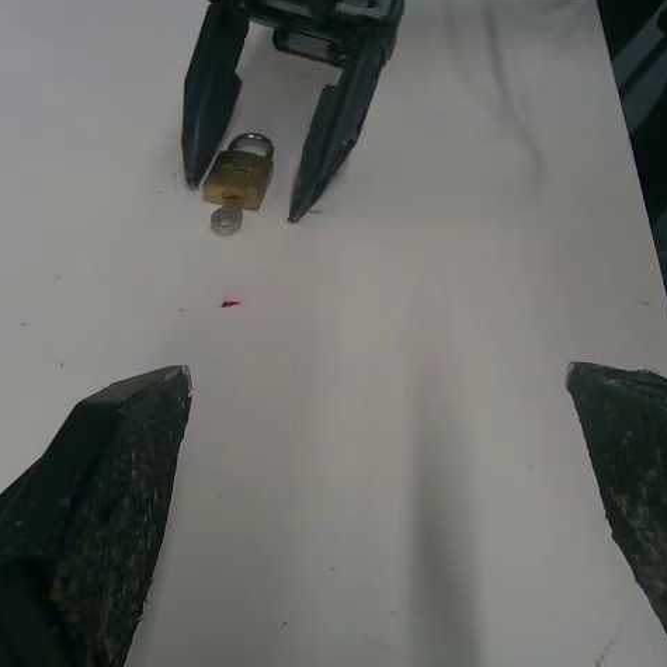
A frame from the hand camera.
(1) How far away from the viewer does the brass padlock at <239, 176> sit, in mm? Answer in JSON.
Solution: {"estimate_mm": 219}
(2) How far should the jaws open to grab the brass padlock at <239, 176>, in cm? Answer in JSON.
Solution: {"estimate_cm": 2.4}
